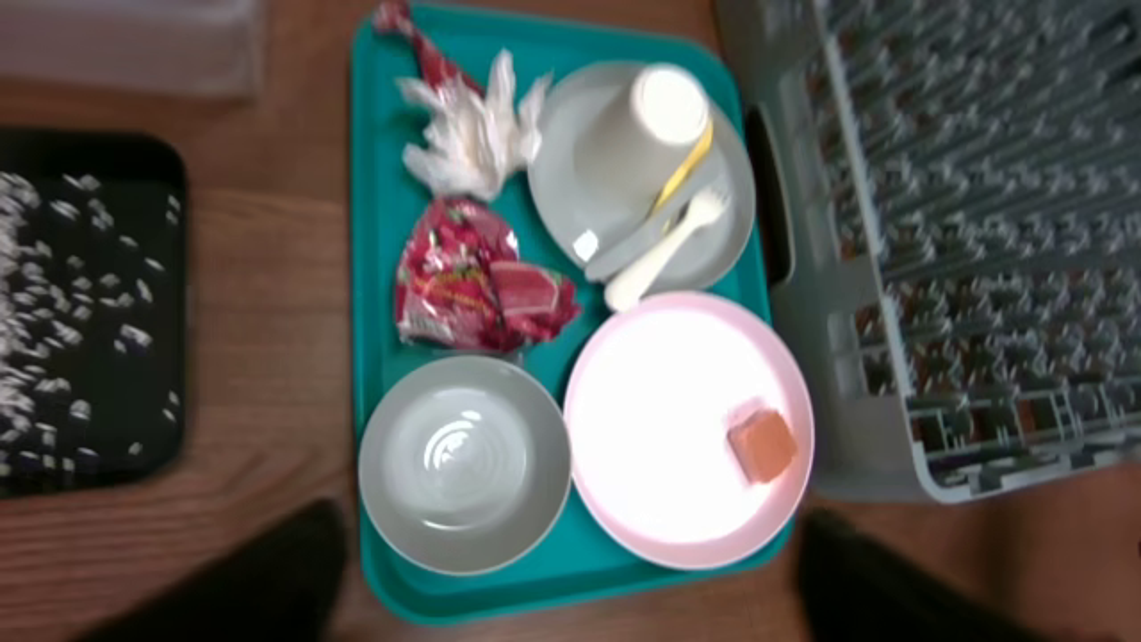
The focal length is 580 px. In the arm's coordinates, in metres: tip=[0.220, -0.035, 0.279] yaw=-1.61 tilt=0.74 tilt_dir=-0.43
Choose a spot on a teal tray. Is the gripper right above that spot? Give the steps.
Teal tray: at (576, 569)
Where the gripper would land: (421, 470)
Error right in the picture ≈ 0.104 m
Error up in the picture ≈ -0.064 m
Picture right, in the arm's axes = (cos(yaw), sin(yaw)) = (cos(-1.61), sin(-1.61)) = (-0.039, -0.999)
Picture up, in the arm's axes = (-sin(yaw), cos(yaw)) = (0.999, -0.039)
Move = error right × picture right + error up × picture up = 0.104 × (-0.039, -0.999) + (-0.064) × (0.999, -0.039) = (-0.068, -0.101) m
New position = tip + move = (0.220, -0.035) + (-0.068, -0.101) = (0.152, -0.136) m
Distance to move = √((-0.068)² + (-0.101)²) = 0.122 m
Lined up (within 0.02 m)? 0.122 ≥ 0.02, so no
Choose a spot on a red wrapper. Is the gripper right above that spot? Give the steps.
Red wrapper: at (482, 302)
Where the gripper would land: (421, 470)
Error right in the picture ≈ 0.030 m
Error up in the picture ≈ 0.104 m
Picture right, in the arm's axes = (cos(yaw), sin(yaw)) = (cos(-1.61), sin(-1.61)) = (-0.039, -0.999)
Picture up, in the arm's axes = (-sin(yaw), cos(yaw)) = (0.999, -0.039)
Move = error right × picture right + error up × picture up = 0.030 × (-0.039, -0.999) + 0.104 × (0.999, -0.039) = (0.103, -0.034) m
New position = tip + move = (0.220, -0.035) + (0.103, -0.034) = (0.323, -0.069) m
Distance to move = √(0.103² + (-0.034)²) = 0.108 m
Lined up (within 0.02 m)? 0.108 ≥ 0.02, so no
